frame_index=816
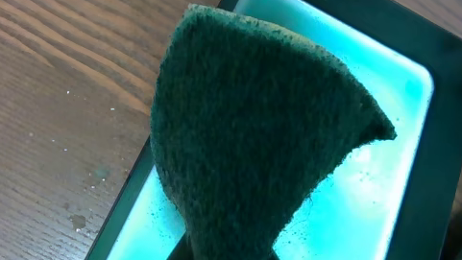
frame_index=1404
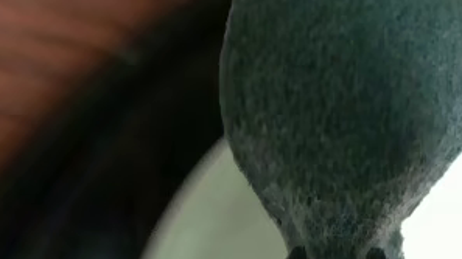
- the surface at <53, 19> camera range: 17.0 cm
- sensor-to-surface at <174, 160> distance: 16.8 cm
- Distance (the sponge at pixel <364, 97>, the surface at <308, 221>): 2.4 cm
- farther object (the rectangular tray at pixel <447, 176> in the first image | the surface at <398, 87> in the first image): The surface at <398, 87> in the first image
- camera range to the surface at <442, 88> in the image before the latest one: 24.5 cm
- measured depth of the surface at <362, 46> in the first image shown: 24.8 cm
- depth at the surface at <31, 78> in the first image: 19.8 cm
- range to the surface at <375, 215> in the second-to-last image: 22.5 cm
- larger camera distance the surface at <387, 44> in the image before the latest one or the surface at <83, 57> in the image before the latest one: The surface at <387, 44> in the image before the latest one
